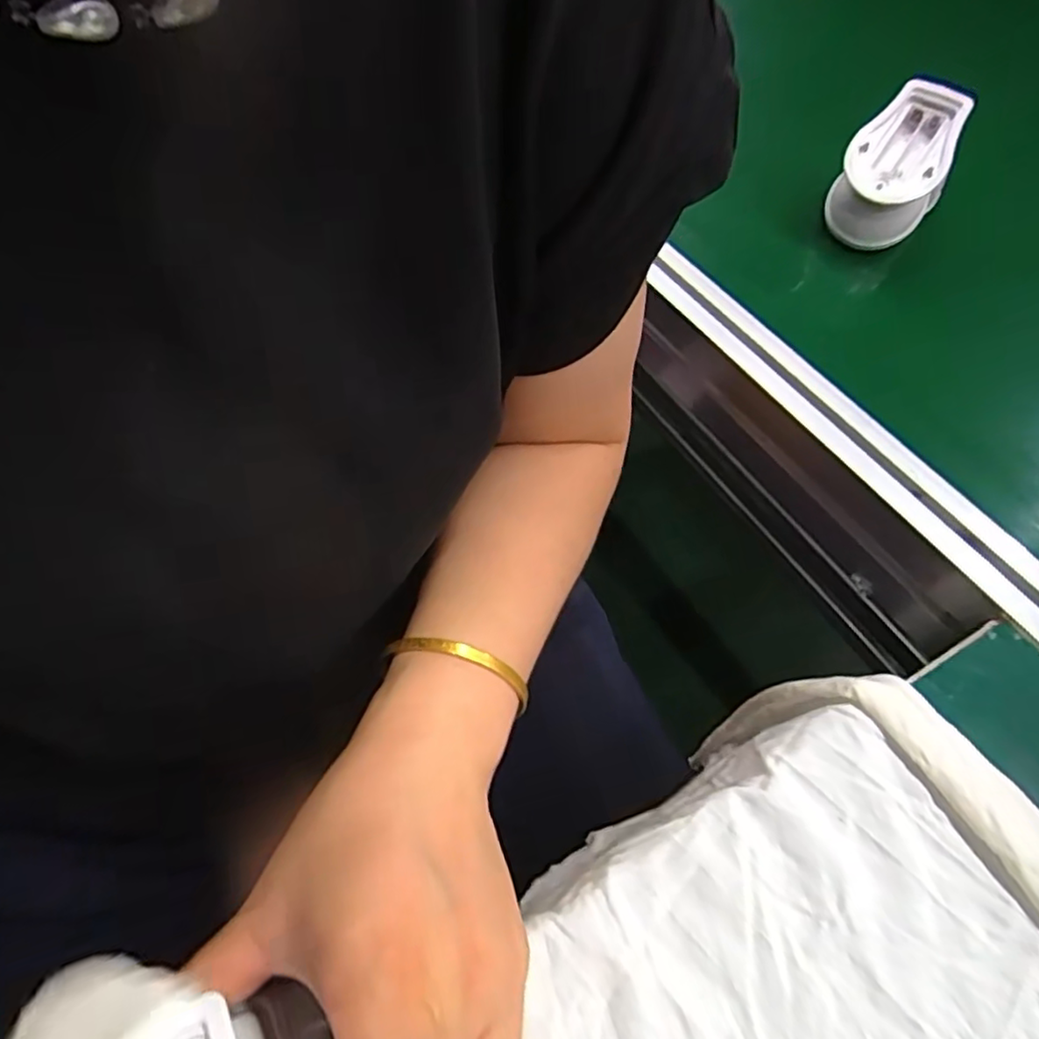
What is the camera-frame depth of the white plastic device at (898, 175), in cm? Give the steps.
Opposite edges: (931, 80), (859, 250)
Physical size across the line of sight ≈ 12.5 cm
Size in the image = √((931 - 859)² + (250 - 80)²) = 185 px
Focal length ≈ 640 px
Depth = focal length × physical size / size in the image = 640 × 12.5 / 185 = 43.2 cm
